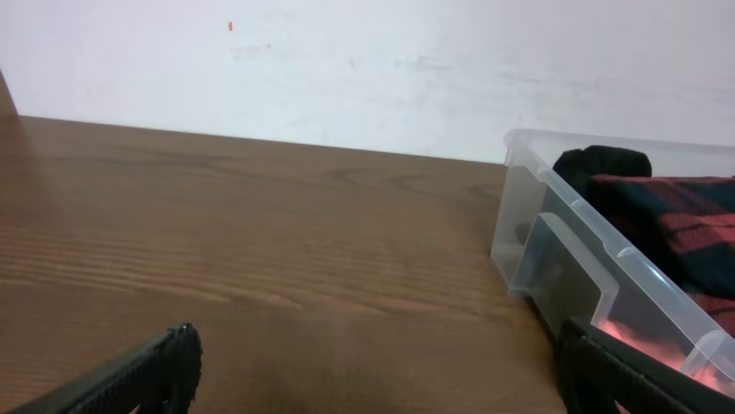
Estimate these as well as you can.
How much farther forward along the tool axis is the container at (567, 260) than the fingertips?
16.0 centimeters
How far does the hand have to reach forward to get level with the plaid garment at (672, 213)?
14.5 centimeters
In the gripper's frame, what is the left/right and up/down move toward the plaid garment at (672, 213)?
Right: 19.9 centimeters and down: 3.7 centimeters
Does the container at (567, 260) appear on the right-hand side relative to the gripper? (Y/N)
Y
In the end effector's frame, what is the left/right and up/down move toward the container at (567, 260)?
Right: 14.7 centimeters and down: 8.4 centimeters
